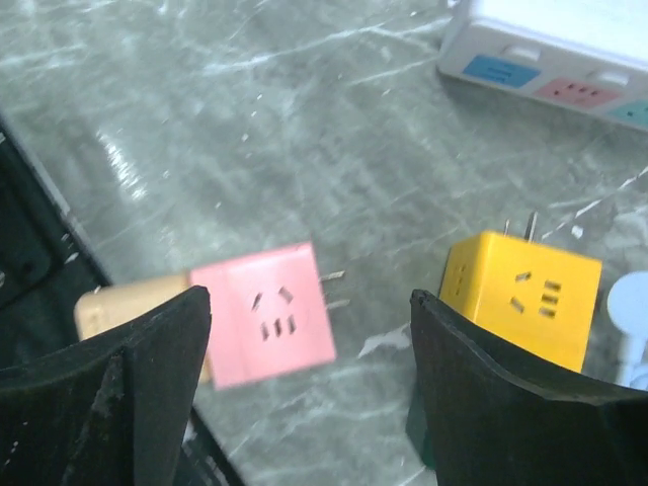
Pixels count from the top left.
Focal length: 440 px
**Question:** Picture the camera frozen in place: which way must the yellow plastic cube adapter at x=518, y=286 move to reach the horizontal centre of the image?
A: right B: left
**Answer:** B: left

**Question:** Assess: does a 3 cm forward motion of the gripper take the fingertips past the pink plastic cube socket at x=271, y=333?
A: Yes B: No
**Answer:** A: Yes

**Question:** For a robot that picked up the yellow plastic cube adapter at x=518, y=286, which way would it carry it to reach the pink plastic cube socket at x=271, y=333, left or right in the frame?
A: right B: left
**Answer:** B: left

